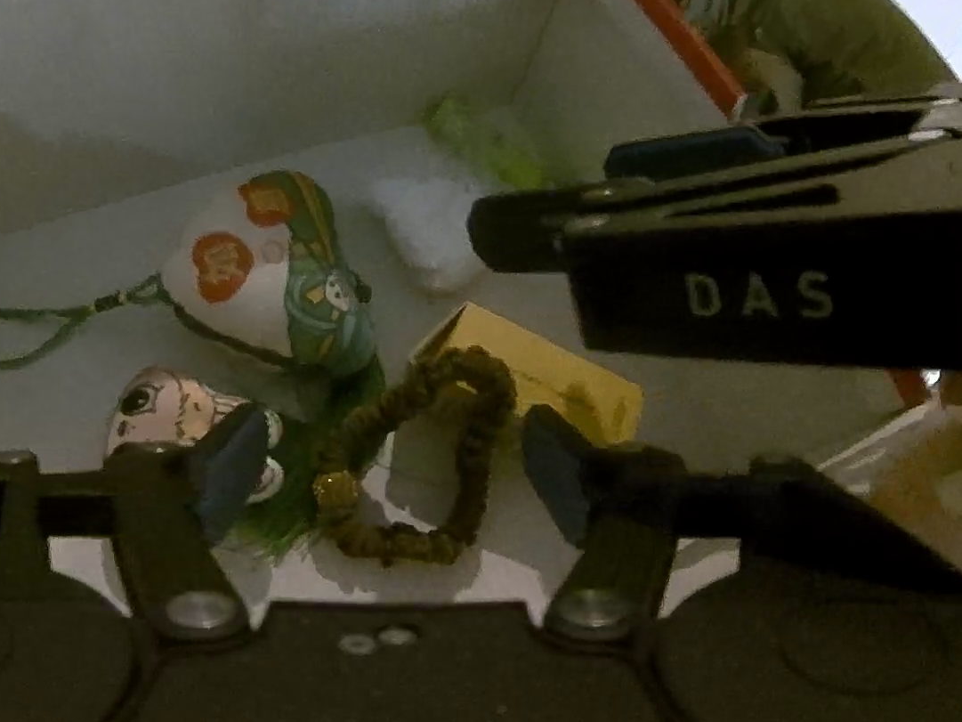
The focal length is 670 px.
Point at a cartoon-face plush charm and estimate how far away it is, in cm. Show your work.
Pixel: (258, 269)
Edge pixels: (199, 215), (371, 322)
Size in the image = sqrt((371 - 199)^2 + (322 - 215)^2) = 203 px
Actual size: about 6.4 cm
Depth = focal length * actual size / size in the image = 670 * 6.4 / 203 = 21.1 cm
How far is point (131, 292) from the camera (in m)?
0.203
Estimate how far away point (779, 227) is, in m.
0.070
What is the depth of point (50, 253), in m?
0.224
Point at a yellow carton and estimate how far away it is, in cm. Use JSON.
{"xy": [594, 397], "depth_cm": 20.9}
